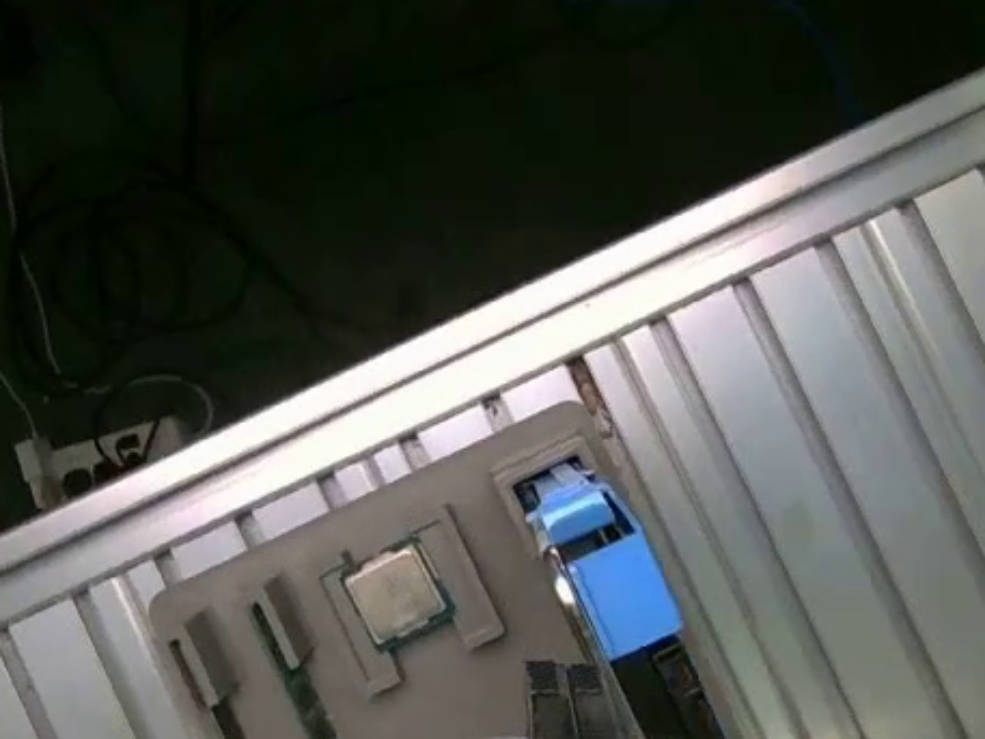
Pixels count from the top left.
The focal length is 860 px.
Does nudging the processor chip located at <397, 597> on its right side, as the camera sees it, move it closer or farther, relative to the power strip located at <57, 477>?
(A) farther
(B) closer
B
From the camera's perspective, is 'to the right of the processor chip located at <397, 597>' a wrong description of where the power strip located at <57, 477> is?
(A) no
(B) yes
B
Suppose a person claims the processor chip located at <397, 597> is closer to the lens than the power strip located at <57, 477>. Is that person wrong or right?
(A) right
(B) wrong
A
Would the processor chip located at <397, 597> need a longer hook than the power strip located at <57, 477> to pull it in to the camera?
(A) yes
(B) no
B
